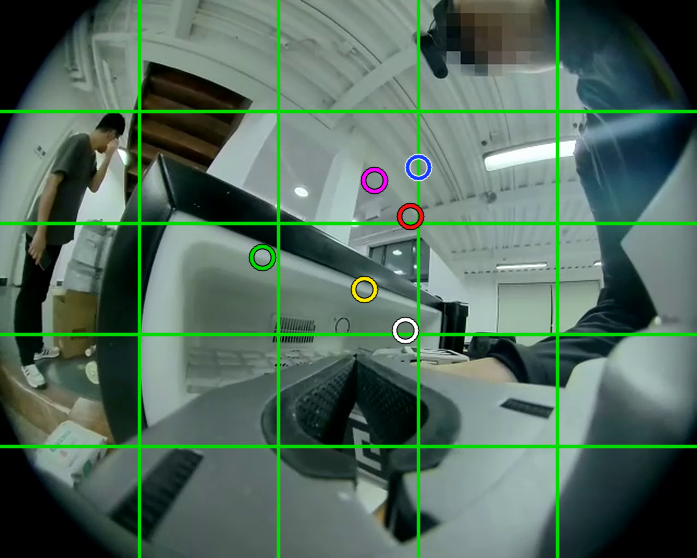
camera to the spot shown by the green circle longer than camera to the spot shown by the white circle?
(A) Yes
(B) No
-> (B)
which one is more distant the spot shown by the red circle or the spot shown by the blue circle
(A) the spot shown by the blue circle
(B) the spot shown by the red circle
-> (B)
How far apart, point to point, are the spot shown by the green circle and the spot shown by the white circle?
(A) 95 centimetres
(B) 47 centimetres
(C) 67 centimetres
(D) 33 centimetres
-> (D)
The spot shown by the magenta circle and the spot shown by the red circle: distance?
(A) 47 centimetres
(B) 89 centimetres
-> (B)
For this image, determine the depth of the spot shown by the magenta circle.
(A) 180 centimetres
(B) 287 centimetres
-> (A)
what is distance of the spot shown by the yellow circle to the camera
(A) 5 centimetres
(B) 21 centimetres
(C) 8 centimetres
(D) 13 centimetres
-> (D)
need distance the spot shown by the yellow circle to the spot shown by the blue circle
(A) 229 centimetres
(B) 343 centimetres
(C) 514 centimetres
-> (A)
